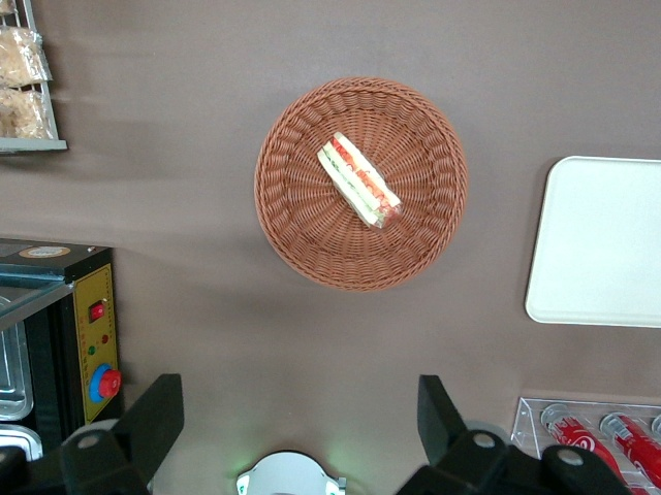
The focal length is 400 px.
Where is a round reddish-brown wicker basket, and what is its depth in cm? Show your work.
Position in the image: (289, 207)
Edge pixels: (254, 184), (467, 184)
Apparent size = 467 − 254 = 213 px
True size ≈ 29.1 cm
Depth = focal length × true size ÷ apparent size = 400 × 29.1 ÷ 213 = 54.6 cm
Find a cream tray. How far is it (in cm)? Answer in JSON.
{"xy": [605, 242], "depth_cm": 62.0}
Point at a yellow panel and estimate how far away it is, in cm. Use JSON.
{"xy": [93, 329], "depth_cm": 58.5}
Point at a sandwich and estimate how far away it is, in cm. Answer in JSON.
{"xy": [358, 179], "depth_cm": 50.8}
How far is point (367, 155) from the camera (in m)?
0.570
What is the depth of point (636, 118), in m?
0.576
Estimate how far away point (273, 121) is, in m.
0.581
